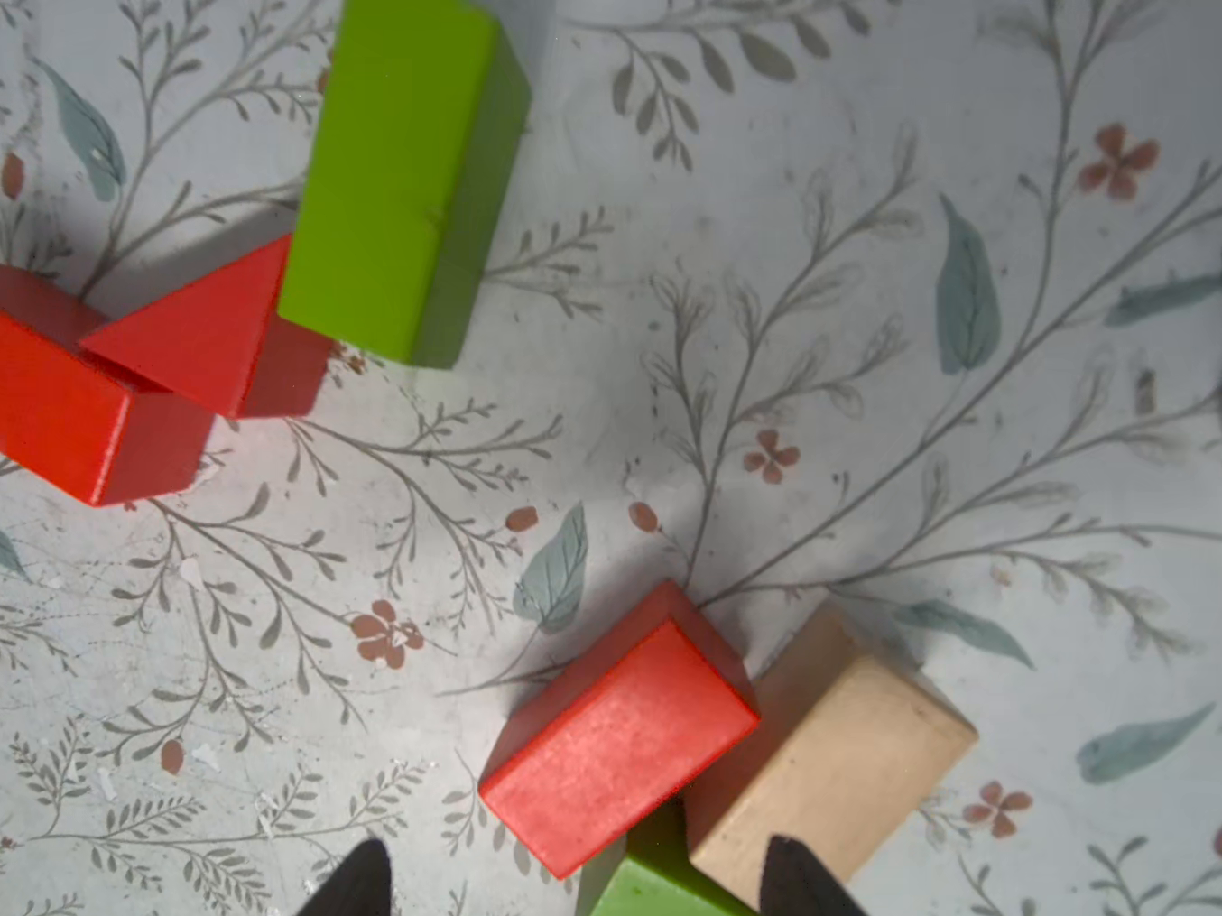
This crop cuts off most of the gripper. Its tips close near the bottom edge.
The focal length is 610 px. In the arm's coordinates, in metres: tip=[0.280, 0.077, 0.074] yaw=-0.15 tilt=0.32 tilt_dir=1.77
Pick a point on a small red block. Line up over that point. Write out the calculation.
Small red block: pixel (208, 340)
Going straight down, the gripper lands at: (611, 749)
Gap right in the image ≈ -0.086 m
Gap up in the image ≈ 0.081 m
Image right, in the arm's axes = (cos(yaw), sin(yaw)) = (cos(-0.15), sin(-0.15)) = (0.989, -0.149)
Image up, in the arm's axes = (-sin(yaw), cos(yaw)) = (0.149, 0.989)
Move = gap right · image right + gap up · image up = -0.086 · (0.989, -0.149) + 0.081 · (0.149, 0.989) = (-0.073, 0.093) m
New position = tip + move = (0.280, 0.077) + (-0.073, 0.093) = (0.207, 0.170) m
Distance to move = √((-0.073)² + 0.093²) = 0.118 m
Already lined up (within 0.02 m)? 0.118 ≥ 0.02, so no
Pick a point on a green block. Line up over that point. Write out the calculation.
Green block: pixel (430, 87)
Going straight down, the gripper lands at: (611, 749)
Gap right in the image ≈ -0.035 m
Gap up in the image ≈ 0.123 m
Image right, in the arm's axes = (cos(yaw), sin(yaw)) = (cos(-0.15), sin(-0.15)) = (0.989, -0.149)
Image up, in the arm's axes = (-sin(yaw), cos(yaw)) = (0.149, 0.989)
Move = gap right · image right + gap up · image up = -0.035 · (0.989, -0.149) + 0.123 · (0.149, 0.989) = (-0.016, 0.127) m
New position = tip + move = (0.280, 0.077) + (-0.016, 0.127) = (0.264, 0.204) m
Distance to move = √((-0.016)² + 0.127²) = 0.128 m
Already lined up (within 0.02 m)? 0.128 ≥ 0.02, so no
